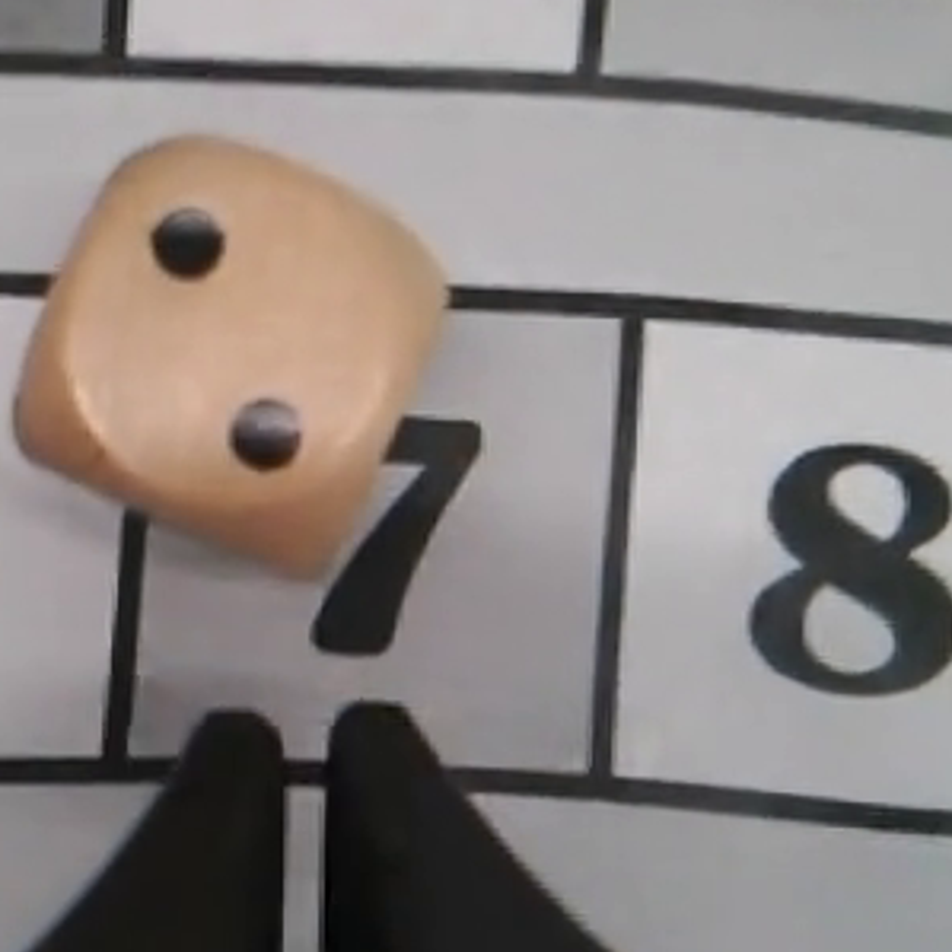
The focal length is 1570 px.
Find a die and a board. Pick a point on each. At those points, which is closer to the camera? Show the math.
Die: at (240, 323), depth ≈ 11.9 cm
Board: at (813, 555), depth ≈ 14.8 cm
Comparison: 11.9 < 14.8
Answer: die
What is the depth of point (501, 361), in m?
0.149
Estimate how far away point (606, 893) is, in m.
0.146
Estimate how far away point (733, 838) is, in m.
0.146
